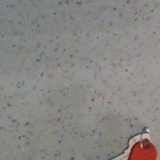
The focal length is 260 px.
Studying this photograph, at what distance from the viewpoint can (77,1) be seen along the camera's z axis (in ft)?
0.71

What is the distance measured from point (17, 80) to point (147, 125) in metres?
0.11

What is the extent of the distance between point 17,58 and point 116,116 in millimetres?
89

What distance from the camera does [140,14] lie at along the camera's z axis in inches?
8.63

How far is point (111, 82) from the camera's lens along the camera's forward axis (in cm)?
21.4

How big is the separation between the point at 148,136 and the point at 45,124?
0.08 m

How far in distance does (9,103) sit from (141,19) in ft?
0.41

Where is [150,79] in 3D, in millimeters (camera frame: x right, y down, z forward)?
(59, -1, 216)

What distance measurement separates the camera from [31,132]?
209mm

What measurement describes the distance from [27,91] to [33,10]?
0.06 meters

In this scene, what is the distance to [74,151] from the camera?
8.26 inches

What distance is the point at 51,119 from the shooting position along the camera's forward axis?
0.21m

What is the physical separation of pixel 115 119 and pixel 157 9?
0.10 m

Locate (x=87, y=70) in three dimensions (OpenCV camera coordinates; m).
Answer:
(0.007, -0.008, 0.214)

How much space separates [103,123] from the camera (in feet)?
0.70

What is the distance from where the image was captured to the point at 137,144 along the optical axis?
0.687ft

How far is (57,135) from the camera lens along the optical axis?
210 millimetres

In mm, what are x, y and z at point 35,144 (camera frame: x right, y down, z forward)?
(-33, 49, 209)
